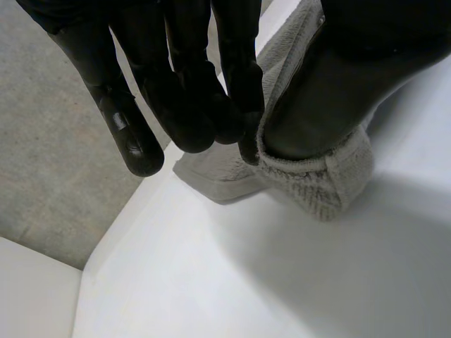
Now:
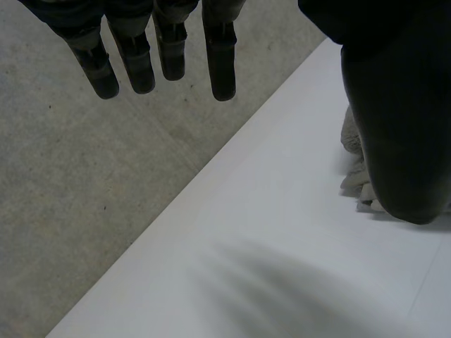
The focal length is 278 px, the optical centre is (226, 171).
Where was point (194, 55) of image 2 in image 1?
out of view
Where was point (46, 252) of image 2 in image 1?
[92, 156]
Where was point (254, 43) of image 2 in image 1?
out of view
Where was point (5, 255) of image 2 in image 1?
[57, 160]
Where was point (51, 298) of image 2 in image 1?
[105, 197]
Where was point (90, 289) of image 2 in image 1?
[137, 188]
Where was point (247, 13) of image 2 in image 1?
out of view
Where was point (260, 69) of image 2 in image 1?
out of view
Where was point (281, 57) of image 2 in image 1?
out of view
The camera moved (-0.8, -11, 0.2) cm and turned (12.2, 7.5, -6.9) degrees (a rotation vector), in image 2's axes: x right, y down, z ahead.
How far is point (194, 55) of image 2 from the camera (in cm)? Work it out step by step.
Same point in image 1: out of view, so can't triangulate
Depth ~ 68.7 cm
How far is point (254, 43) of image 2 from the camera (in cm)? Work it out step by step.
Same point in image 1: out of view, so can't triangulate
Depth ~ 77.4 cm
